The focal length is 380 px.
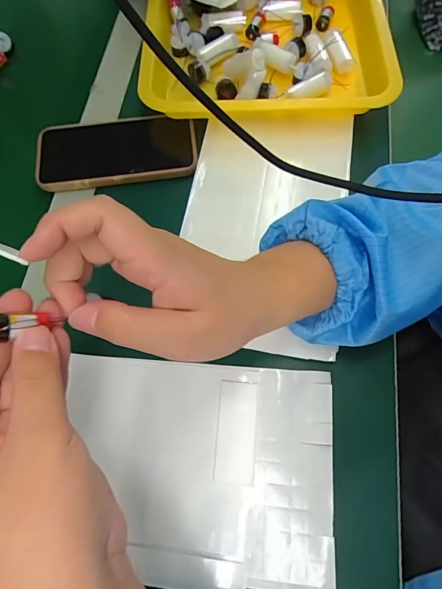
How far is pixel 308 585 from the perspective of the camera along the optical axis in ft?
0.851

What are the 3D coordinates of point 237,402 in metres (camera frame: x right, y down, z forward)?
(0.013, 0.087, 0.311)

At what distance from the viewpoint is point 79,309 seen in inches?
8.41

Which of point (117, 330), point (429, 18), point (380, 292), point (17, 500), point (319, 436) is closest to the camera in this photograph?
point (17, 500)

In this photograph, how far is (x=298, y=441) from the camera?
0.972ft

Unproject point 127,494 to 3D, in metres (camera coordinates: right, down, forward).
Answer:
(-0.070, 0.149, 0.287)

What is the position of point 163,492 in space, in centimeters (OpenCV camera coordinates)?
(-4.3, 14.8, 28.8)

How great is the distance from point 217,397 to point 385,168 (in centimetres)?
23.2

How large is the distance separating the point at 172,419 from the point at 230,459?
54mm

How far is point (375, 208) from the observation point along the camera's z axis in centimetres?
26.0

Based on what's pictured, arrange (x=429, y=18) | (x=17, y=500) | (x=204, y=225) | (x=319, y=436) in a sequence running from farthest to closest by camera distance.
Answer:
(x=429, y=18) → (x=204, y=225) → (x=319, y=436) → (x=17, y=500)

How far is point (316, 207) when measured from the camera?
27.5 cm

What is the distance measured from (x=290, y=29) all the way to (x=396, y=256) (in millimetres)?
320

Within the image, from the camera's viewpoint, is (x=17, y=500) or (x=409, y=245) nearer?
(x=17, y=500)

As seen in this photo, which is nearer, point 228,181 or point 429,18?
point 228,181

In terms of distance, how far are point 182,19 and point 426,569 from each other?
56.7 centimetres

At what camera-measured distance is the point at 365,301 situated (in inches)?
11.16

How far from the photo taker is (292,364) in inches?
12.43

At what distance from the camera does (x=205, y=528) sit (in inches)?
10.89

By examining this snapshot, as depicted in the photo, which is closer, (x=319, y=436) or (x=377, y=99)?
(x=319, y=436)

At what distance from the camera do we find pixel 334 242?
263 millimetres

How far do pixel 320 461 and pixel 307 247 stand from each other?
0.161 metres

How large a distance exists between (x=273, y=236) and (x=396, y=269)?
0.306ft
